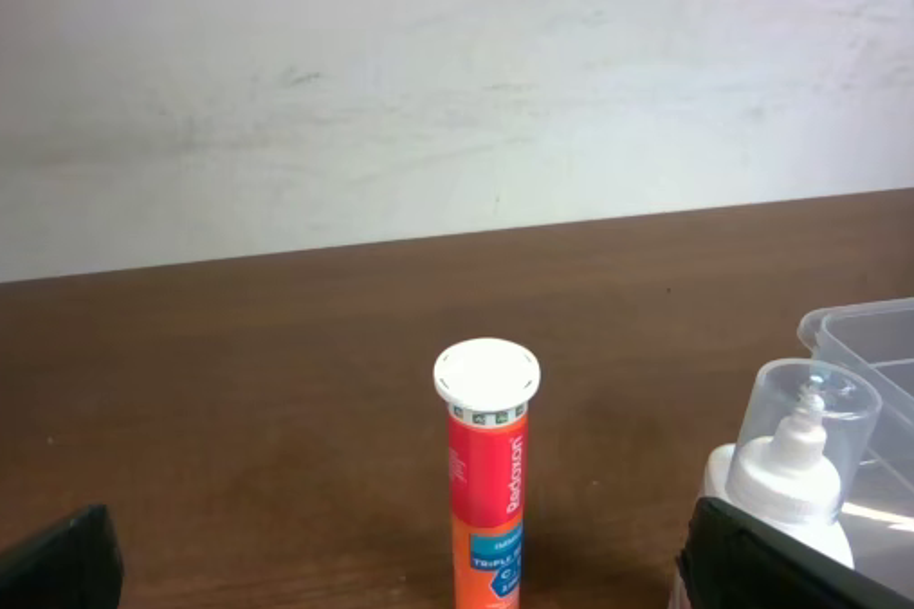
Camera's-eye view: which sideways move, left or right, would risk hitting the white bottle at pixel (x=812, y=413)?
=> Right
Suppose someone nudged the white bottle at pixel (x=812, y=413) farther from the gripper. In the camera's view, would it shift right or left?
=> Right
